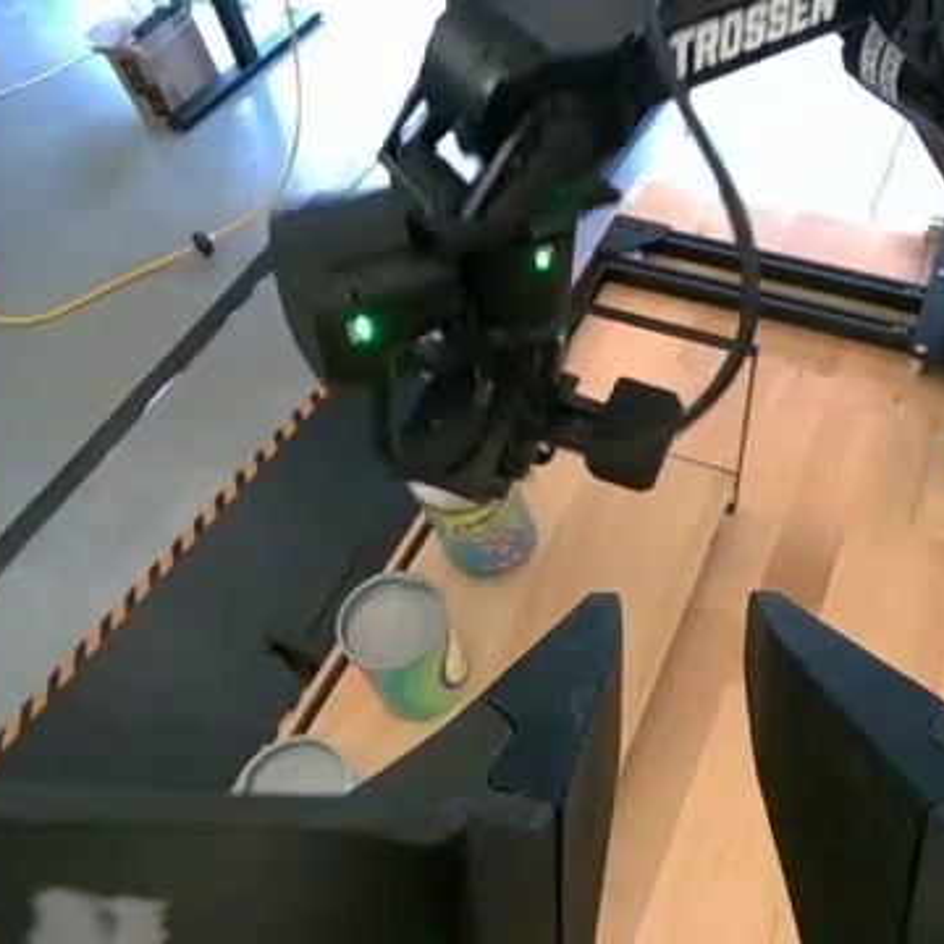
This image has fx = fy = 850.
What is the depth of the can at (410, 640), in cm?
48.3
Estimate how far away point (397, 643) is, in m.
0.500
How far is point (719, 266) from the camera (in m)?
0.851
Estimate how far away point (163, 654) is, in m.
1.568
